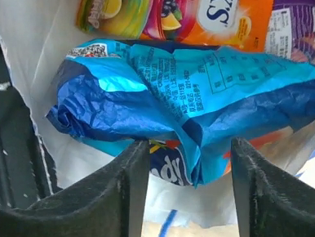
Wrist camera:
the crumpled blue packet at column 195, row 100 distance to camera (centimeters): 16.6
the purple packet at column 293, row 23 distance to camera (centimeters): 27.1
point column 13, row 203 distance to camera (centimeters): 27.8
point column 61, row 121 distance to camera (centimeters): 17.3
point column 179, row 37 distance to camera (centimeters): 28.1
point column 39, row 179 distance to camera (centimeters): 28.3
